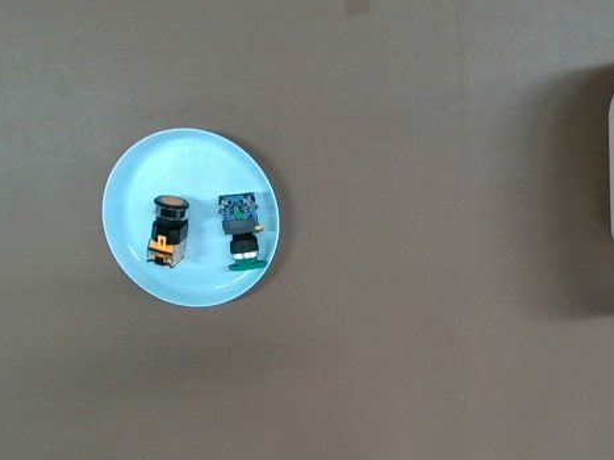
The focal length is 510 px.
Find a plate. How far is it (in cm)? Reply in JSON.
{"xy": [189, 179], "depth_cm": 53.1}
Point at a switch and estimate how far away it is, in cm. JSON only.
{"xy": [167, 229], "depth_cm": 51.1}
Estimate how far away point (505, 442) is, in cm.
60.1
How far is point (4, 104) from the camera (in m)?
0.520
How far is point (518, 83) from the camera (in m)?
0.495
